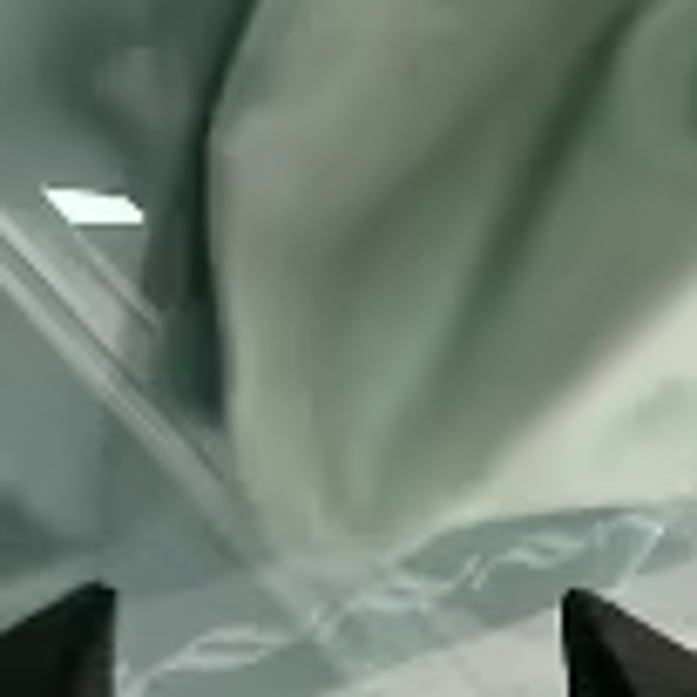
<question>Taking depth into account, what's the distance between the surface at (104, 409) and the surface at (165, 395)? Answer in a sentence.</question>
<answer>The distance separating the surface at (104, 409) and the surface at (165, 395) is roughly 0.3 inches.</answer>
<question>Which is closer to the camera if you compare the surface at (287, 43) and the surface at (165, 395)? Answer in a sentence.</question>
<answer>In this photo, of the surface at (287, 43) and the surface at (165, 395), the one closer to the camera is the surface at (287, 43).</answer>
<question>Nearer to camera: the surface at (436, 680), or the surface at (544, 118)? Answer in a sentence.</question>
<answer>Depth-wise, of the surface at (436, 680) and the surface at (544, 118), the nearer is the surface at (544, 118).</answer>
<question>is the surface at (104, 409) further away than 2.8 inches from cam
Answer yes or no.</question>
<answer>yes</answer>
